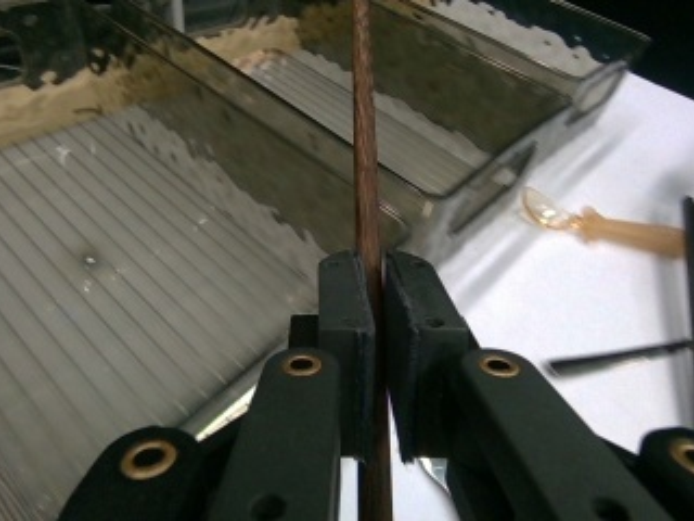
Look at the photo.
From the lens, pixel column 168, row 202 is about 0.273m away.
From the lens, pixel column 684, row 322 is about 0.287m away.
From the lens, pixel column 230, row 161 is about 0.246m away.
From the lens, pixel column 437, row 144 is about 0.364m away.
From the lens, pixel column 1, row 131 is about 0.278m away.
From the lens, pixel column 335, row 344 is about 0.076m away.
